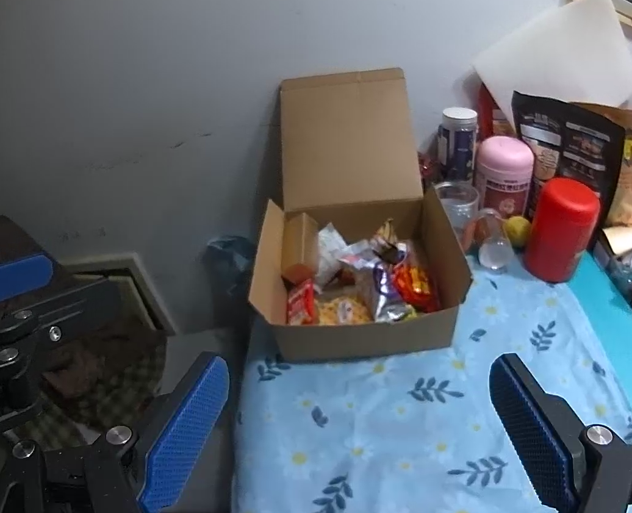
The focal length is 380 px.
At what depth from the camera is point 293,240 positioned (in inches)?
22.43

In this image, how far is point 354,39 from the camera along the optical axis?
585 mm

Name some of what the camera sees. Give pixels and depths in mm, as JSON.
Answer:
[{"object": "black pouch", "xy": [569, 134], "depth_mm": 497}, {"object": "pink jar", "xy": [505, 177], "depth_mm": 578}, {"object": "open cardboard box", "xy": [368, 338], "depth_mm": 450}, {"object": "red canister", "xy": [560, 232], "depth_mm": 474}, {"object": "blue flowered cloth", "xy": [398, 445], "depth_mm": 383}]

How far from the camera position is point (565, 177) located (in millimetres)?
534

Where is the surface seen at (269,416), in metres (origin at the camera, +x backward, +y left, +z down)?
(-0.431, 0.061, 0.196)

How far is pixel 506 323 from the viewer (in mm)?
485

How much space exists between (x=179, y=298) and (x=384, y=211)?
0.680m

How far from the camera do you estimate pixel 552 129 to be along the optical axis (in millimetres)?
522

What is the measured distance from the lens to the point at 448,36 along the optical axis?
22.13 inches

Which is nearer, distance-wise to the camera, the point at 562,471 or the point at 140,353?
the point at 562,471

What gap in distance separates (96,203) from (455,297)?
84.7cm

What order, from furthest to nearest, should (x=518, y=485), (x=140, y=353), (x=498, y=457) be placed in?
(x=140, y=353) → (x=498, y=457) → (x=518, y=485)

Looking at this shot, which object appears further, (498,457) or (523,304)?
(523,304)

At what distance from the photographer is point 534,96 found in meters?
0.527

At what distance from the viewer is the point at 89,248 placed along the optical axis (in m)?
0.926

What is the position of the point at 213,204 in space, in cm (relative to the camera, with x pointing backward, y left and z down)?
(-82.2, 23.2, -11.6)

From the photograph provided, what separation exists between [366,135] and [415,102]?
0.458 feet
